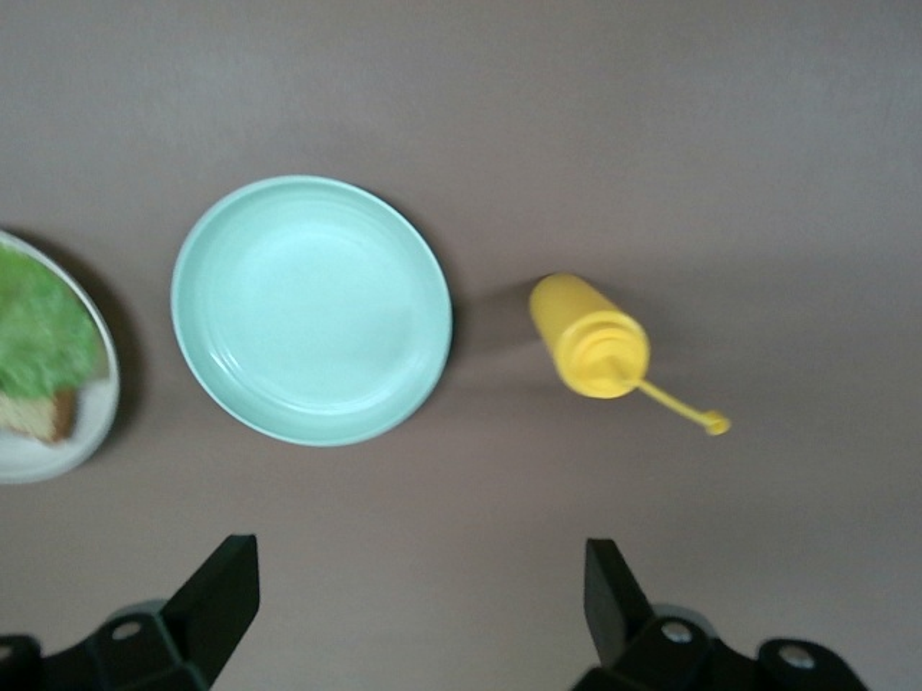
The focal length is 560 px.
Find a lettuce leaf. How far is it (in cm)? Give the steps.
Pixel: (49, 346)
Edge pixels: (49, 269), (49, 395)
Span in pixels = 395 − 269 = 126 px
Physical span ≈ 9.1 cm
Depth = focal length × physical span / span in pixels = 560 × 9.1 / 126 = 40.4 cm
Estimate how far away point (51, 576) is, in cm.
49.2
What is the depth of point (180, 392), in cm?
44.2
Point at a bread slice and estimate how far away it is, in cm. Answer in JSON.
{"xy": [39, 418], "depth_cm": 42.3}
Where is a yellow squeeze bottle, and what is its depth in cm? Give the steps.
Pixel: (600, 349)
Edge pixels: (592, 396), (647, 341)
Span in pixels = √((647 − 592)² + (396 − 341)²) = 78 px
Physical span ≈ 4.0 cm
Depth = focal length × physical span / span in pixels = 560 × 4.0 / 78 = 28.7 cm
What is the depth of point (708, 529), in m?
0.489
